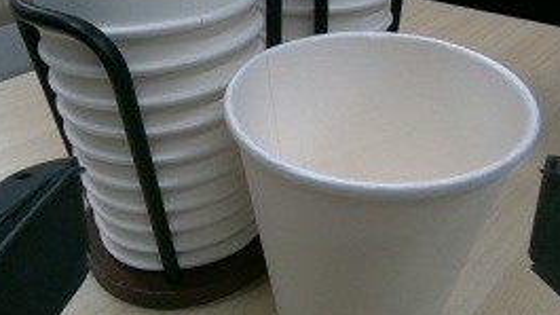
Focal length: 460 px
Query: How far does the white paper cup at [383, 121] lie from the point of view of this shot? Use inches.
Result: 7.0 inches.
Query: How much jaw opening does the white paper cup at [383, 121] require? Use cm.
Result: 7.5 centimeters.
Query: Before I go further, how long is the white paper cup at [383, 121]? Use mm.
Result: 111 millimeters.
